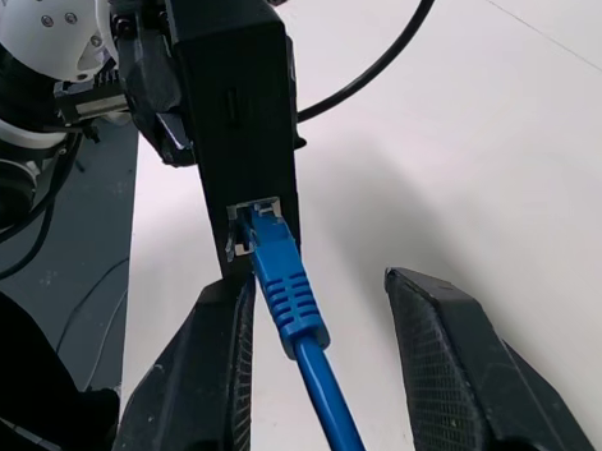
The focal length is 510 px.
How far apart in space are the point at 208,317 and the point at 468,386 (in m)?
0.04

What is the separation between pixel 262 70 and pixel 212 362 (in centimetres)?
7.0

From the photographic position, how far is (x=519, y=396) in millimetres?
62

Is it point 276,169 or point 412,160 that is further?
point 412,160

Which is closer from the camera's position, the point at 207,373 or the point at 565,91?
the point at 207,373

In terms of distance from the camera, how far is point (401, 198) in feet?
1.12

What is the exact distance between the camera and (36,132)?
0.26 m

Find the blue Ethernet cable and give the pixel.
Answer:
[295, 318]

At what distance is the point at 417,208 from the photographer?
333mm

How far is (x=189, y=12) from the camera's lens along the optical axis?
0.12 metres

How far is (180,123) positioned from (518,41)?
367 millimetres

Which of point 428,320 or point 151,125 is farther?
point 151,125

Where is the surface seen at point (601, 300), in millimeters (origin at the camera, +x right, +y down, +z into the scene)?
(146, 37, 251)

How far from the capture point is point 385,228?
331mm

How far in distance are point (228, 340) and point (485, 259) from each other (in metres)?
0.25

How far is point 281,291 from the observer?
10.4 cm

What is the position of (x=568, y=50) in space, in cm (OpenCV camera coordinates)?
(19.5, -12.8, 38.2)

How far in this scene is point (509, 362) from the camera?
0.07 meters
